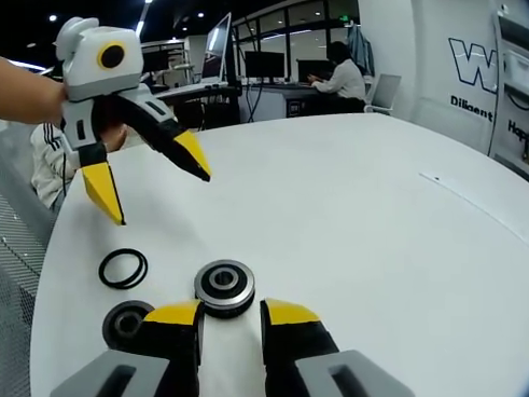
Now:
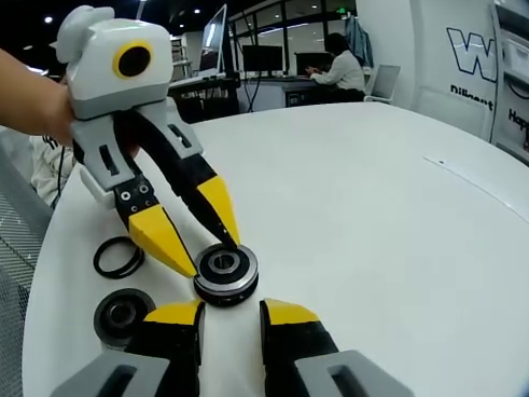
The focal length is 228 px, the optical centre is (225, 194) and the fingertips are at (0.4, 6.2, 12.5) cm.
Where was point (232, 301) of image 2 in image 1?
[231, 314]
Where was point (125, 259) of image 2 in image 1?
[130, 271]
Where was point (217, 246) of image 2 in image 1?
[217, 263]
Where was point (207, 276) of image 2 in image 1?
[208, 291]
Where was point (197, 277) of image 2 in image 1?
[198, 291]
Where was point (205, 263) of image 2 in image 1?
[206, 279]
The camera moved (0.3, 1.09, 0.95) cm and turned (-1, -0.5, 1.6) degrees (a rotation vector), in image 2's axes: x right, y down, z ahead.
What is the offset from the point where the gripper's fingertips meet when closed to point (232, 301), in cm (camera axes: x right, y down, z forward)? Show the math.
Same point in image 1: (231, 314)
Lens distortion: too large to triangulate
Depth by eye: about 12.6 cm
Right of the camera: about 0.4 cm
Down from the camera: about 6.4 cm
Offset = (right, down, depth) - fingertips = (0.4, 6.4, 12.6) - (0.4, 6.2, 12.5) = (0.0, 0.2, 0.1) cm
Would closing now pinch that exact spot? yes
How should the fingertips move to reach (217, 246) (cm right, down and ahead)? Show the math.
Same point in image 1: (217, 263)
Lens distortion: too large to triangulate
Depth by eye: about 15.1 cm
Right of the camera = (x - centre x) * depth / focal length = (217 - 225) * 15.1 / 228 = -0.5 cm
Down from the camera = (y - centre y) * depth / focal length = (246 - 194) * 15.1 / 228 = 3.4 cm
Offset = (right, down, depth) - fingertips = (-0.5, 3.4, 15.1) - (0.4, 6.2, 12.5) = (-0.9, -2.8, 2.6) cm
Would closing now pinch that exact spot? no
